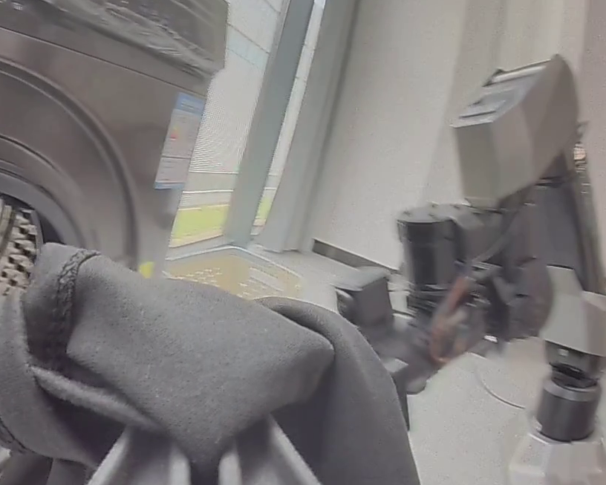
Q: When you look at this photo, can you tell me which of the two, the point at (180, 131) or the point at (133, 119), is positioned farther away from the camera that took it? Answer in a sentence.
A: The point at (180, 131) is farther.
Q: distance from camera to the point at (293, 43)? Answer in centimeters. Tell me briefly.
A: 193.2 cm, roughly.
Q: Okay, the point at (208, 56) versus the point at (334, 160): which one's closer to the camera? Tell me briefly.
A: Going with the point at (208, 56).
